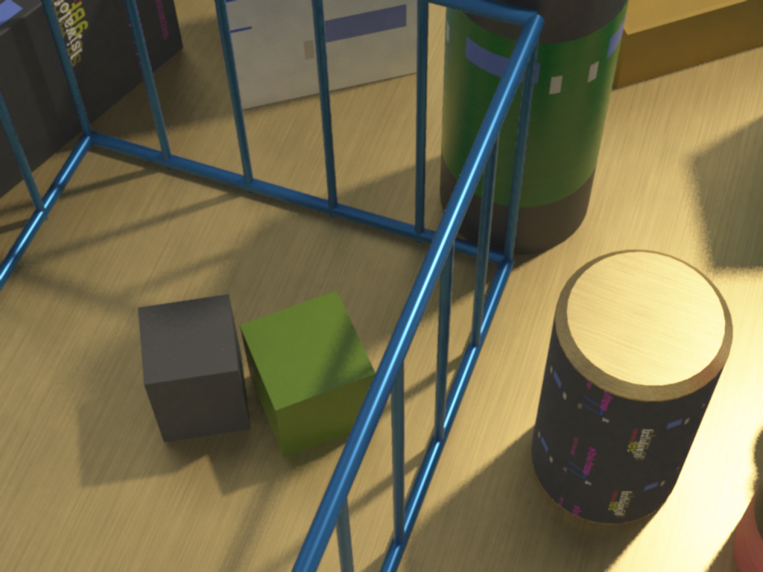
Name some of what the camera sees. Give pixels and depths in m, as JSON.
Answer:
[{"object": "block", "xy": [194, 368], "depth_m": 0.560}, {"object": "can", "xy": [627, 383], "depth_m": 0.478}]

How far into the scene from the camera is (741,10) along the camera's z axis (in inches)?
27.41

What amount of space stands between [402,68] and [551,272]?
14.7 cm

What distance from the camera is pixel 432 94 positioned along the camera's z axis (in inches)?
28.05

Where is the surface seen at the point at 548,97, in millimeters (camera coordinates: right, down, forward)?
(70, -79, 557)

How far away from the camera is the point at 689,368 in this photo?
0.480 m

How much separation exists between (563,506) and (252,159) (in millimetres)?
247

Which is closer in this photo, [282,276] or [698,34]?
[282,276]

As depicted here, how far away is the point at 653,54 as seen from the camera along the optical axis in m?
0.700

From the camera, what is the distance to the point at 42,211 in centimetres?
66.4

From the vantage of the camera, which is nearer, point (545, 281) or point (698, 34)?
point (545, 281)

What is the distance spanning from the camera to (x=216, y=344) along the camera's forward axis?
1.859 ft

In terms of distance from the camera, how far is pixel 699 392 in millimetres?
483

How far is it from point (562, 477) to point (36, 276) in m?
0.277

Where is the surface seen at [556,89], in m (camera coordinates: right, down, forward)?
(0.073, -0.082, 0.553)

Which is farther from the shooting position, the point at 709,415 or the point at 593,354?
the point at 709,415

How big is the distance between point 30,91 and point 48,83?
0.011m

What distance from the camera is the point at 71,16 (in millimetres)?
645
